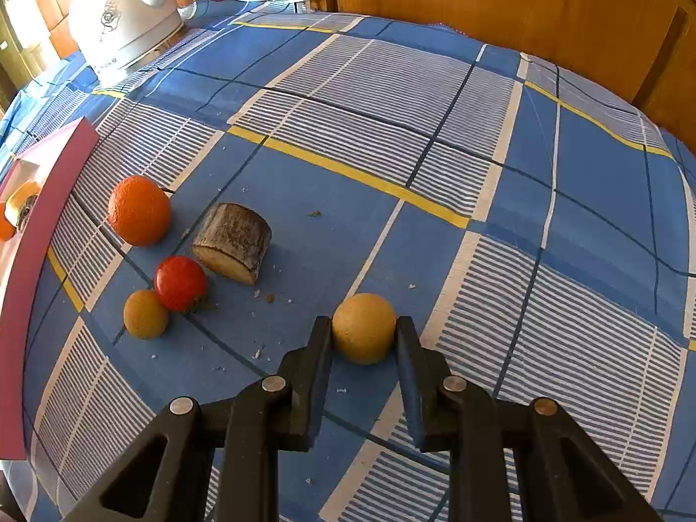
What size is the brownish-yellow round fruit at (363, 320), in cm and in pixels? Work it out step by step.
Physical span ~ 2.7 cm
Endpoints: (363, 293), (363, 364)
Span in pixels = 364 - 293 = 71 px
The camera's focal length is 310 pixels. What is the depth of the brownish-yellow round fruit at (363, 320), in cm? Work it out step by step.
Distance = focal length * physical span / span in pixels = 310 * 2.7 / 71 = 11.8 cm
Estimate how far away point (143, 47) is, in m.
0.250
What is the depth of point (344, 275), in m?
0.139
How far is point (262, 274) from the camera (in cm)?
14.0
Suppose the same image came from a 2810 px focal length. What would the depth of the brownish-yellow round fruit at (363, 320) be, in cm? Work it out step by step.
Distance = focal length * physical span / span in pixels = 2810 * 2.7 / 71 = 106.9 cm
